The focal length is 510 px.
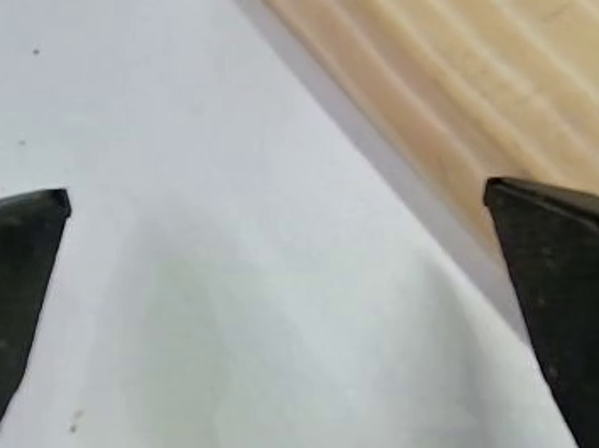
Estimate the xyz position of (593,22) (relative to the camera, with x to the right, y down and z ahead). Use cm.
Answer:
(6.4, -4.5, 11.7)

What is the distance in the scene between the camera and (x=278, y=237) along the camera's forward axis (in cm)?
12.0

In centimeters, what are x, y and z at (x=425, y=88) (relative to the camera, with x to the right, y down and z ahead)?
(2.7, -2.9, 11.2)

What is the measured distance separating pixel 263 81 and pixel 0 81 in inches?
2.82

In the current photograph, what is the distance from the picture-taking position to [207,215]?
12.0 centimetres

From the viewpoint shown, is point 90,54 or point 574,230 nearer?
point 574,230

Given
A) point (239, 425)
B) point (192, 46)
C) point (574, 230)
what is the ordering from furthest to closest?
1. point (192, 46)
2. point (239, 425)
3. point (574, 230)

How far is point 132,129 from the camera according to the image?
127 mm

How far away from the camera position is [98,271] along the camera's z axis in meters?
0.112

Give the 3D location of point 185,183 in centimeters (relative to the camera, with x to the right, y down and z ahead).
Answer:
(-2.8, -1.0, 12.3)

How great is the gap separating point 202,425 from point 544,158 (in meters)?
0.084

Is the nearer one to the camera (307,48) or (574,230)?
(574,230)

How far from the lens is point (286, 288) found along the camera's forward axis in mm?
116

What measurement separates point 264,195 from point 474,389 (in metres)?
0.061

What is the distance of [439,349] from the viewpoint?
0.377ft

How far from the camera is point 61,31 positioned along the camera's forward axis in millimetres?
137

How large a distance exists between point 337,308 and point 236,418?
3.1 cm

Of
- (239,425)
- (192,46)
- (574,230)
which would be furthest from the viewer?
(192,46)

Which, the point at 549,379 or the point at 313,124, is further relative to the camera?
the point at 313,124

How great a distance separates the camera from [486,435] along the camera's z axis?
0.108 metres

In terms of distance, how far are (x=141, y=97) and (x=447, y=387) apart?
10.1 centimetres

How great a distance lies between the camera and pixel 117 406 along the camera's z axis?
0.332 feet

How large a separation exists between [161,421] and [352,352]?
0.135 feet
